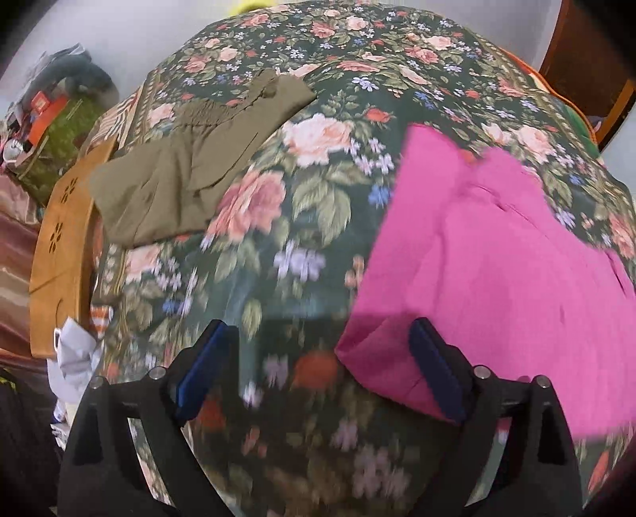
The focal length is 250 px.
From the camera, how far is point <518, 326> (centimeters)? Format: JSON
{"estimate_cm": 8.6}
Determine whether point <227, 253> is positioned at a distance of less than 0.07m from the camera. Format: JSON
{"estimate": false}
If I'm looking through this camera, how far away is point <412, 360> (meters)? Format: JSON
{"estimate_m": 0.095}
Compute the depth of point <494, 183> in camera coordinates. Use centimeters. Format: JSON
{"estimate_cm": 12.5}
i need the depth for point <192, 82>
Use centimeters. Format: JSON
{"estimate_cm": 31.6}
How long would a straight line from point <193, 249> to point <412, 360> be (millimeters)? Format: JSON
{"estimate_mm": 237}
